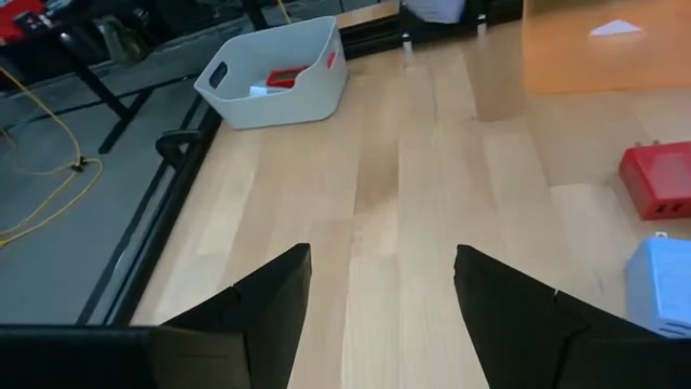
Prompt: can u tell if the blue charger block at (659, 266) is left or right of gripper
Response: right

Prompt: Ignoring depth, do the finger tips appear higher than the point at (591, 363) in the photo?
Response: yes

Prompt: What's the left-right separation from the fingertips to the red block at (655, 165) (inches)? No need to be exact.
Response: 9 inches right

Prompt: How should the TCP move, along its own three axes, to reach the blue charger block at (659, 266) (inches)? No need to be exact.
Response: 7 inches right, 2 inches down and 4 inches forward

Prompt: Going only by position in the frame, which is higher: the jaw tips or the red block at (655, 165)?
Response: the red block at (655, 165)

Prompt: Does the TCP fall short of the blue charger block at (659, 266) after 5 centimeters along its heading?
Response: yes

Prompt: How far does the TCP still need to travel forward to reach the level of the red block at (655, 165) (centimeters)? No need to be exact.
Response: 17 centimeters

